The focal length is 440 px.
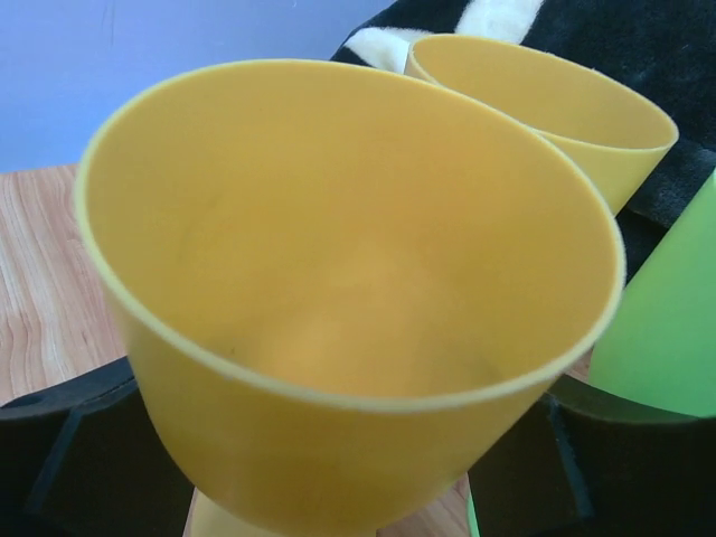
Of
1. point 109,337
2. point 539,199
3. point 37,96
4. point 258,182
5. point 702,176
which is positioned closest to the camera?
point 539,199

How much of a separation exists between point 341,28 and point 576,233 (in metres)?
0.465

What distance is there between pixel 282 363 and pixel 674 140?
12.9 cm

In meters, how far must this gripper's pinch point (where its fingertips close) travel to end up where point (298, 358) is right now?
0.020

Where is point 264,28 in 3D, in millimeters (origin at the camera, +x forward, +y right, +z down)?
(417, -87, -229)

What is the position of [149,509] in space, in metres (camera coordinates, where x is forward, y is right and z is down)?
(0.086, -0.041, 0.049)

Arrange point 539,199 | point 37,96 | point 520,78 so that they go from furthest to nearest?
point 37,96 > point 520,78 > point 539,199

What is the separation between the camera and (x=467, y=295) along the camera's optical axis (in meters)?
0.102

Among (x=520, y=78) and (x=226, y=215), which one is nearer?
(x=226, y=215)

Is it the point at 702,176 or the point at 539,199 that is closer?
the point at 539,199

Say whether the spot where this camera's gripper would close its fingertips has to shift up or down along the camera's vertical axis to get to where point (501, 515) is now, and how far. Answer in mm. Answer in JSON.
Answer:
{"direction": "down", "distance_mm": 29}

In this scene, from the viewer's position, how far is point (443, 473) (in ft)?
0.213

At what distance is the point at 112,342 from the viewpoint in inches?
8.90

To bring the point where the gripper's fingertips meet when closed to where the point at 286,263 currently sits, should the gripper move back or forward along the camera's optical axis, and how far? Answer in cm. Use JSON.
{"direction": "back", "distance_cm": 2.6}

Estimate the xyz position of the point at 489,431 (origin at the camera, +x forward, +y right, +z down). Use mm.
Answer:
(58, 18, 22)

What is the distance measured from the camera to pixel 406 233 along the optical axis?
0.111 meters

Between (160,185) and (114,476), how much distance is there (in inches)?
2.07

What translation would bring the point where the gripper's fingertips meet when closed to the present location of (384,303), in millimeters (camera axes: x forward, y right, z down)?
(-25, 15, -9)

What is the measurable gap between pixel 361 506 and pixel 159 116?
0.075m

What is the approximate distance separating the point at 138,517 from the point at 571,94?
0.602ft

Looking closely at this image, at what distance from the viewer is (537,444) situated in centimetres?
6.8

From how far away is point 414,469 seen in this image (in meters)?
0.059

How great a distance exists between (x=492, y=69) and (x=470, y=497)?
0.481ft

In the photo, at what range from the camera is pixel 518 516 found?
0.077m

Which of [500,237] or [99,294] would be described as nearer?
[500,237]

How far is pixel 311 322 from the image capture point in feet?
0.437

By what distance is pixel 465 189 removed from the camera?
0.097m
